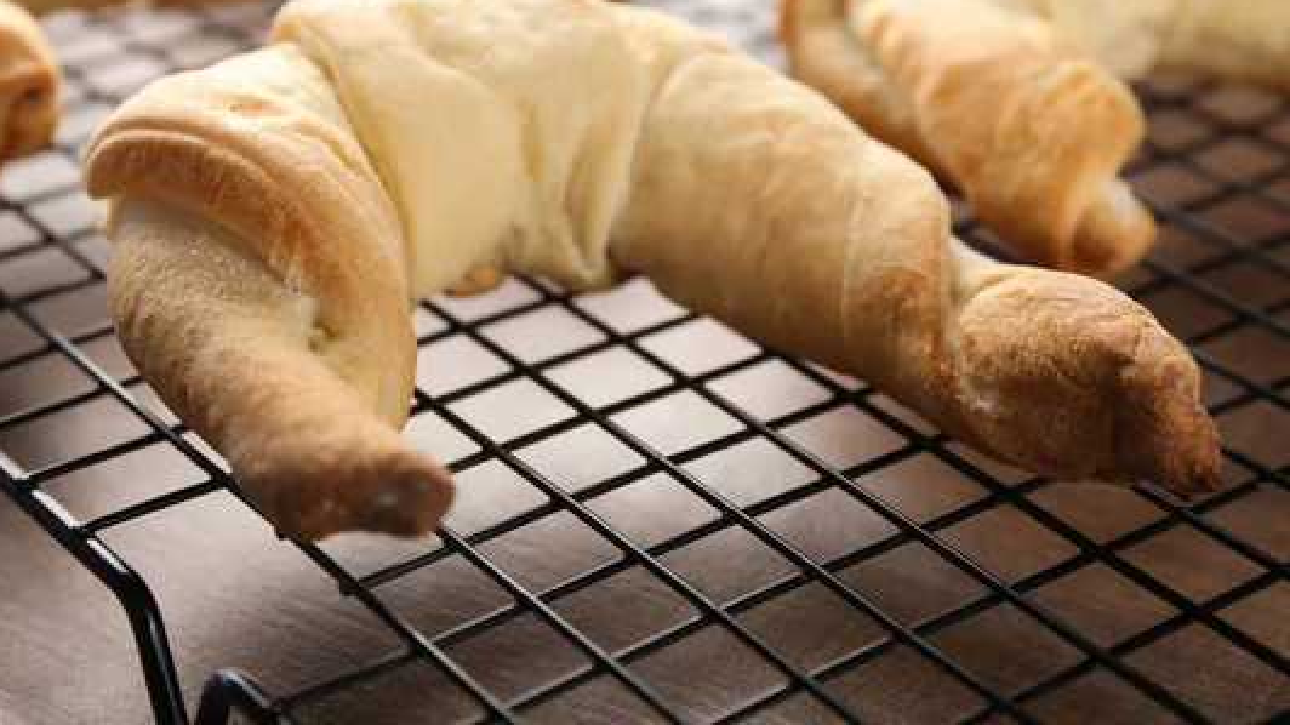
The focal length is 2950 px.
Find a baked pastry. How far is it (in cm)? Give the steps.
Location: (578, 204)
Endpoints: (93, 175), (1189, 360)
Size in the image = √((1189 - 93)² + (360 - 175)²) = 1112 px
True size ≈ 12.5 cm
Depth = focal length · true size / size in the image = 2950 · 12.5 / 1112 = 33.2 cm
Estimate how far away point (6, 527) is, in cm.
35.2
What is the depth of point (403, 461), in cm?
27.5
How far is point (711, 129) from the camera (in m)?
0.36
